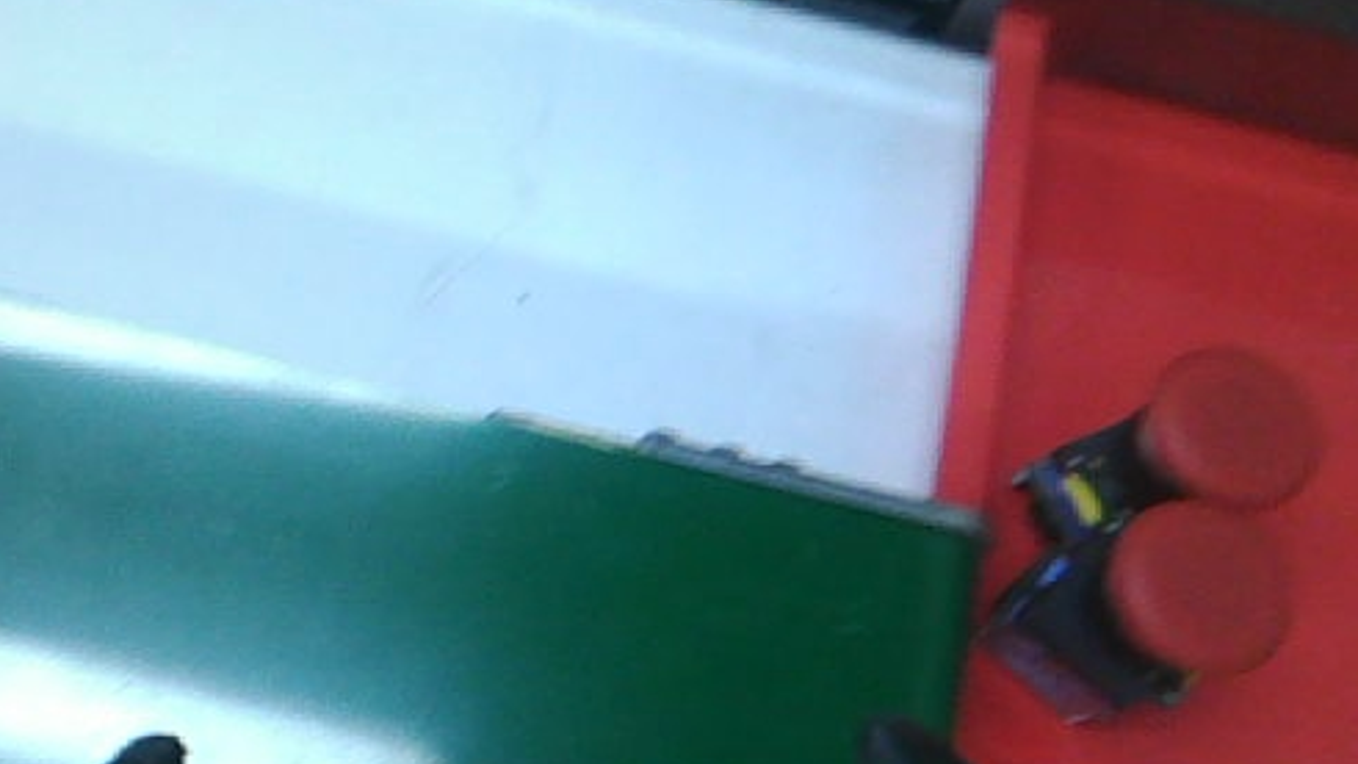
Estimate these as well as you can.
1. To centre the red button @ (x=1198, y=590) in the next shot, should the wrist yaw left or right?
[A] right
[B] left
A
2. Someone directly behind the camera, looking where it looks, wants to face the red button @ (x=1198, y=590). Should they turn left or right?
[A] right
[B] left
A
